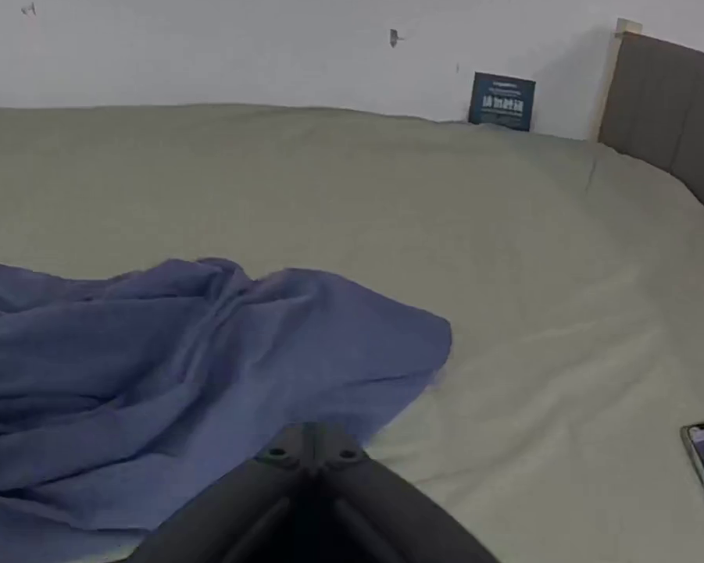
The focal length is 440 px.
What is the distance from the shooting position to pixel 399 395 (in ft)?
1.029

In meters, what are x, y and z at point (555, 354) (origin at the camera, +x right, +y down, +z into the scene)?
(0.187, 0.070, 0.382)

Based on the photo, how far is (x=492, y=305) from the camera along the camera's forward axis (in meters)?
0.431

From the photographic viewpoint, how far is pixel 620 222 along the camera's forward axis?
59.3 cm

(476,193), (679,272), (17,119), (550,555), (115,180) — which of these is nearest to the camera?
(550,555)

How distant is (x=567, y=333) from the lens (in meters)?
0.405

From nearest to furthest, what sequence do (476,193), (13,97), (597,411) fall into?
(597,411) → (476,193) → (13,97)

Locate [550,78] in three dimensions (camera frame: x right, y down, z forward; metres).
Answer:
(0.537, -0.523, 1.023)

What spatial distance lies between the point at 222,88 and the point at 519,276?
863 mm

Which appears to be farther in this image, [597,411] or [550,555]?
[597,411]

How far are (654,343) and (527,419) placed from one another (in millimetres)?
194

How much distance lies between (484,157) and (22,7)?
1.215 metres

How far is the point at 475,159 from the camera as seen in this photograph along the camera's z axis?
0.761 metres

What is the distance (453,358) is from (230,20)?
3.066ft

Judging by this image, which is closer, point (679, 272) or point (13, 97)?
point (679, 272)

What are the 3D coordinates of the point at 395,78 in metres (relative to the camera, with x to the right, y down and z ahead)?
(0.113, -0.495, 1.011)

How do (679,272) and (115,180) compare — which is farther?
(115,180)

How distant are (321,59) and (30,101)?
32.50 inches

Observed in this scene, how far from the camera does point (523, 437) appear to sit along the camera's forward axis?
1.026 ft

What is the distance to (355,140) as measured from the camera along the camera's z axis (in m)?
0.793

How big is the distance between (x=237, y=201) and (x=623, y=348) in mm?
479

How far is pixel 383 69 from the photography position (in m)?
0.997

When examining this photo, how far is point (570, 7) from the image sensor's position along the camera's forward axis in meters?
0.909
